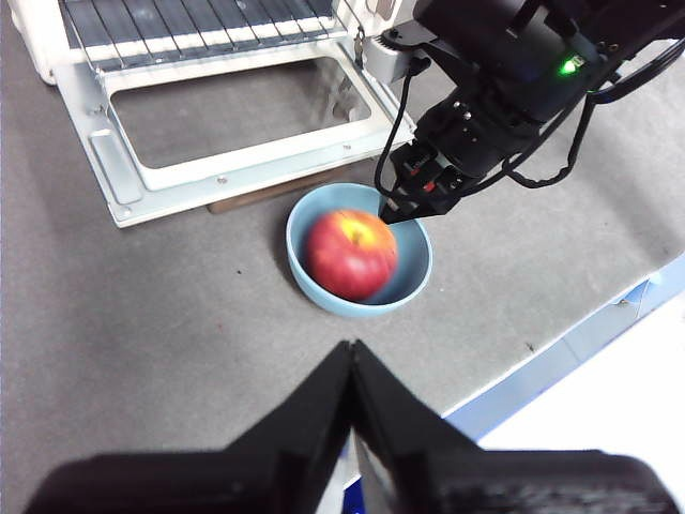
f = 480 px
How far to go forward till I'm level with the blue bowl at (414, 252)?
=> ~27.0 centimetres
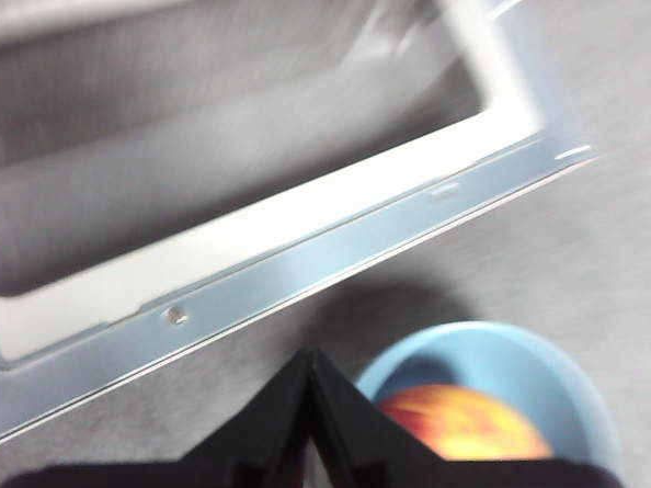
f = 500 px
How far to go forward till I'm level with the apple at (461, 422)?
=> ~3.3 centimetres
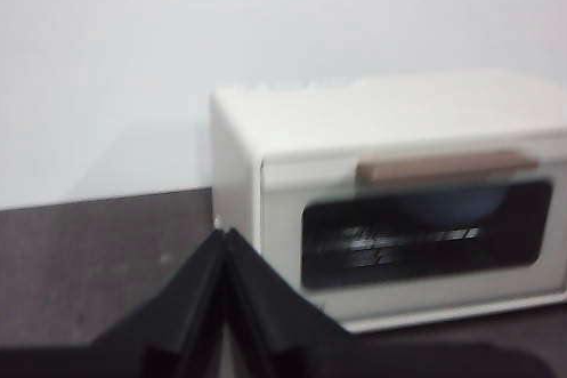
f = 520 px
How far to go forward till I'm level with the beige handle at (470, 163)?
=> ~25.0 centimetres
